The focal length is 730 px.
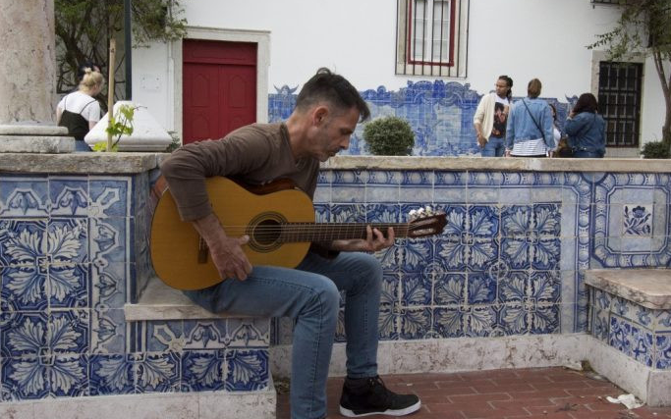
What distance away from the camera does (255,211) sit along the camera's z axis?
10.6 ft

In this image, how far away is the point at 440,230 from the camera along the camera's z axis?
367 cm

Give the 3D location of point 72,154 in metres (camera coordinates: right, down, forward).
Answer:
(-1.20, -0.25, 3.37)

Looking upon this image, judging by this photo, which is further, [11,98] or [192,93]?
[192,93]

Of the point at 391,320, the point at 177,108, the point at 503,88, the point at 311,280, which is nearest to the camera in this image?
the point at 311,280

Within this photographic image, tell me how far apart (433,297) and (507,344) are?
55 centimetres

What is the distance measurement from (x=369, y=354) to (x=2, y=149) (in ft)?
6.60

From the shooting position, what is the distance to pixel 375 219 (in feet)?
13.7

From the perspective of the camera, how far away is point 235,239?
3.14 m

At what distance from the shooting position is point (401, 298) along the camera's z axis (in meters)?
4.24

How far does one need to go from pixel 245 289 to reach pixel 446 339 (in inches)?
60.2

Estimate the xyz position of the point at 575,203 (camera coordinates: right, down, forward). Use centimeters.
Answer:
(145, -4, 437)

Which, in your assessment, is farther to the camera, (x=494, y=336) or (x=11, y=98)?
(x=494, y=336)

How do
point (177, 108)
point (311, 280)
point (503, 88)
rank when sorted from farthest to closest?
point (177, 108), point (503, 88), point (311, 280)

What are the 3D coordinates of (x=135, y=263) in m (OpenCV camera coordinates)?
(-0.94, 0.25, 3.44)

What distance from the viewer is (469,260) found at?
4.28 m

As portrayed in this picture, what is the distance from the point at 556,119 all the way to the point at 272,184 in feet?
33.2

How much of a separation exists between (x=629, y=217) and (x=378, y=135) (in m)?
3.08

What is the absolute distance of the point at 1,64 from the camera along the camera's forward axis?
350cm

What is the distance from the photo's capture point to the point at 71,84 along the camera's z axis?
1152cm

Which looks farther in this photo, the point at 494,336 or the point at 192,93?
the point at 192,93

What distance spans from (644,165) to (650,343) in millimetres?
1176

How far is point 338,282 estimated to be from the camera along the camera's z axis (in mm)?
3677
